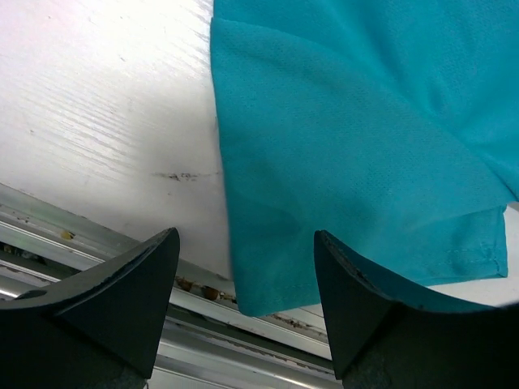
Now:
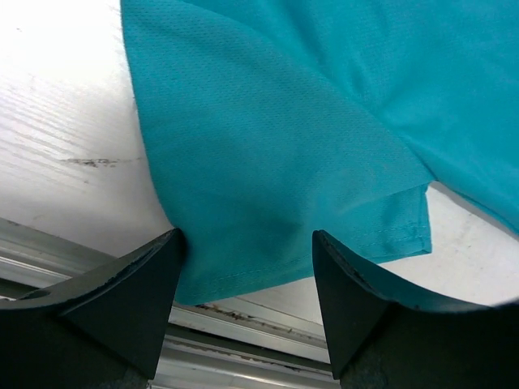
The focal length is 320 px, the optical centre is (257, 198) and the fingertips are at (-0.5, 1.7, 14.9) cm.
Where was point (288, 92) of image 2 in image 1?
[363, 111]
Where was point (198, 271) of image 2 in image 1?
[264, 279]
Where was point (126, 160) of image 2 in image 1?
[206, 175]
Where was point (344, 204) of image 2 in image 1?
[413, 222]
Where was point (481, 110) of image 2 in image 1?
out of view
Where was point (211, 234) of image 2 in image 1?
[276, 246]
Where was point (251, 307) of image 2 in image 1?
[311, 317]
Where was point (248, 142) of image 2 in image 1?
[320, 159]
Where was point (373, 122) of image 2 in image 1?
[450, 141]
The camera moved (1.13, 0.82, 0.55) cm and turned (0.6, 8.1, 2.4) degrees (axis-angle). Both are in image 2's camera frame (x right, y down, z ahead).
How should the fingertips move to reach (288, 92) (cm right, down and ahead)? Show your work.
Match in image 1: (363, 111)
Lens distortion: small
With the camera's turn undone = (363, 111) rotated by (-0.6, -8.1, -2.4) degrees = (311, 114)
Shift in x = 311 - 288 = 23 px
Pixels from centre = 311 - 257 = 54 px
Depth = (focal length * move right - pixels from centre * move ahead) / shift = (320 * 1.13 - 54 * 0.55) / 23 = (361.6 - 29.7) / 23 = 331.9 / 23 = 14.4 cm
Right of the camera = (x - centre x) * depth / focal length = (288 - 257) * 14.4 / 320 = 1.4 cm
Down from the camera = (y - centre y) * depth / focal length = (92 - 198) * 14.4 / 320 = -4.8 cm
From the fingertips = (right, down, depth) - fingertips = (1.4, -4.8, 14.4) - (-0.5, 1.7, 14.9) = (1.9, -6.5, -0.5) cm
Would the fingertips close on that exact spot? no
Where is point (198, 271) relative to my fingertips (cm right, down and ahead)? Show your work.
Match in image 1: (264, 279)
Lens distortion: small
With the camera's turn undone = (264, 279) rotated by (-0.6, -8.1, -2.4) degrees = (222, 284)
Shift in x = 222 - 198 = 24 px
Pixels from centre = 222 - 257 = -35 px
Depth = (focal length * move right - pixels from centre * move ahead) / shift = (320 * 1.13 - (-35) * 0.55) / 24 = (361.6 - (-19.25)) / 24 = 380.85 / 24 = 15.9 cm
Right of the camera = (x - centre x) * depth / focal length = (198 - 257) * 15.9 / 320 = -2.9 cm
Down from the camera = (y - centre y) * depth / focal length = (271 - 198) * 15.9 / 320 = 3.6 cm
From the fingertips = (right, down, depth) - fingertips = (-2.9, 3.6, 15.9) - (-0.5, 1.7, 14.9) = (-2.4, 1.9, 1.0) cm
Would the fingertips close on that exact spot? no
